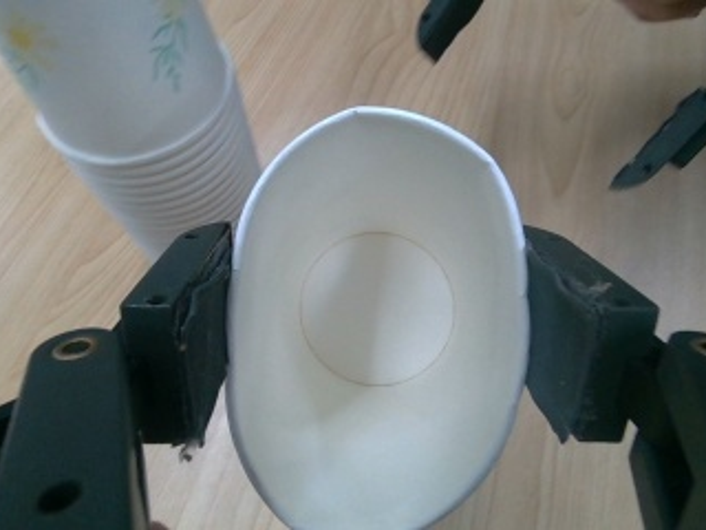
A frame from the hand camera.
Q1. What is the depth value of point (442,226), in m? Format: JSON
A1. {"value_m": 0.118}

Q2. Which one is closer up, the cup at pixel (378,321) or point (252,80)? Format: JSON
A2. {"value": "cup at pixel (378,321)"}

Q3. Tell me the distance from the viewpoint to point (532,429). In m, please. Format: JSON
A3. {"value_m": 0.214}

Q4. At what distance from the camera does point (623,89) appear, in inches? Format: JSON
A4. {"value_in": 12.0}

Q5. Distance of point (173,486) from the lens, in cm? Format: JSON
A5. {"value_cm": 20.3}

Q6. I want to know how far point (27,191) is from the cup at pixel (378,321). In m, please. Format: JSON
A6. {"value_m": 0.249}

